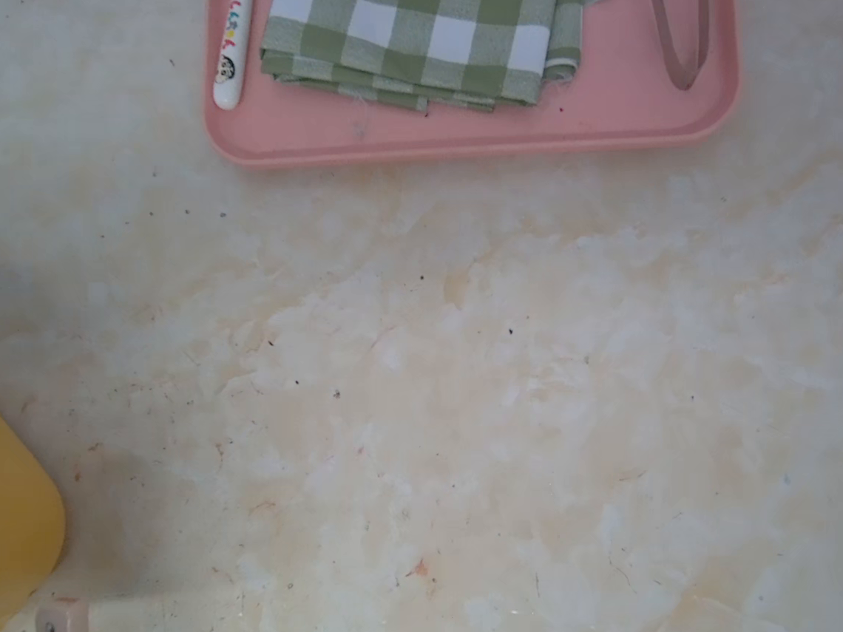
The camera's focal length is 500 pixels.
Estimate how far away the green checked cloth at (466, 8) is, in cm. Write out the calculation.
Real size ~ 18.3 cm
Edge pixels: (271, 8), (583, 8)
Size in pixels = 583 - 271 = 312 px
Distance = focal length * real size / size in pixels = 500 * 18.3 / 312 = 29.3 cm
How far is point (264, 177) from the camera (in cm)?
30.6
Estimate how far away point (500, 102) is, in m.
0.287
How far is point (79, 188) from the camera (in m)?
0.316
